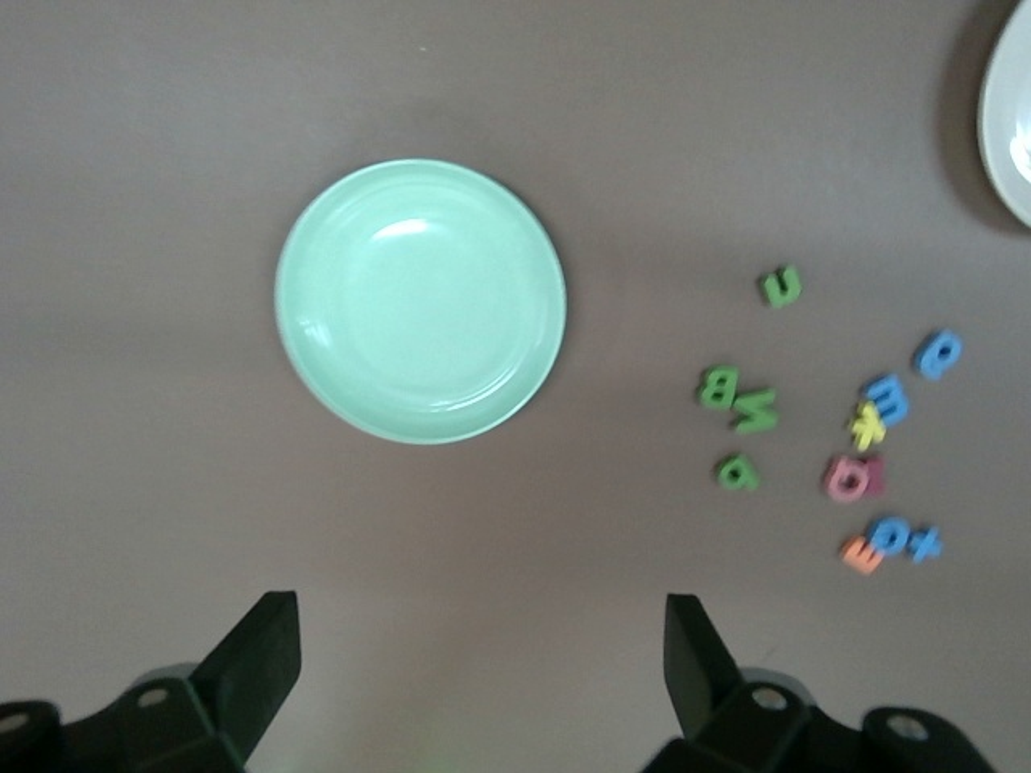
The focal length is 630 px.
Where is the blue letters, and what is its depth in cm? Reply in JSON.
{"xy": [891, 403], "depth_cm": 48.7}
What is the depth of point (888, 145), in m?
0.432
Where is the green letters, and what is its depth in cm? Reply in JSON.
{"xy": [740, 405], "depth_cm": 48.2}
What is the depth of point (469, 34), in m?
0.405
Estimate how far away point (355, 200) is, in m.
0.424
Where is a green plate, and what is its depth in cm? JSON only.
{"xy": [421, 297], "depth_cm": 45.3}
